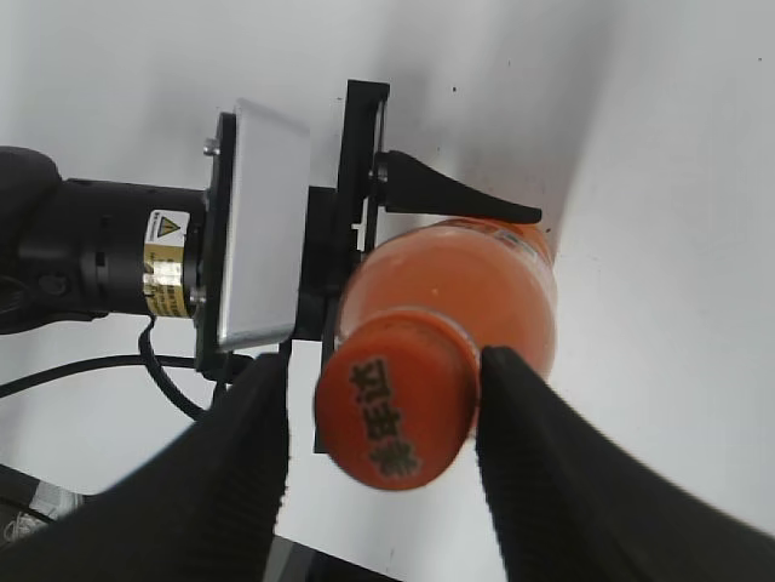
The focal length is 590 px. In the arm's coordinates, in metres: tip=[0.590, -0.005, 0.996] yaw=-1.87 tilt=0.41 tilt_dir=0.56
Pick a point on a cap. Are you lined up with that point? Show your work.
Cap: at (394, 412)
Going straight down, the gripper lands at: (384, 395)
Gap right in the picture: about 0.007 m
Gap up in the picture: about 0.004 m
Picture right, in the arm's axes = (cos(yaw), sin(yaw)) = (cos(-1.87), sin(-1.87)) = (-0.295, -0.956)
Picture up, in the arm's axes = (-sin(yaw), cos(yaw)) = (0.956, -0.295)
Move = gap right * picture right + gap up * picture up = 0.007 * (-0.295, -0.956) + 0.004 * (0.956, -0.295) = (0.002, -0.008) m
Target = tip + move = (0.590, -0.005) + (0.002, -0.008) = (0.592, -0.013) m
Distance to move = sqrt(0.002^2 + (-0.008)^2) = 0.008 m
Lined up (within 0.02 m)? 0.008 < 0.02, so yes
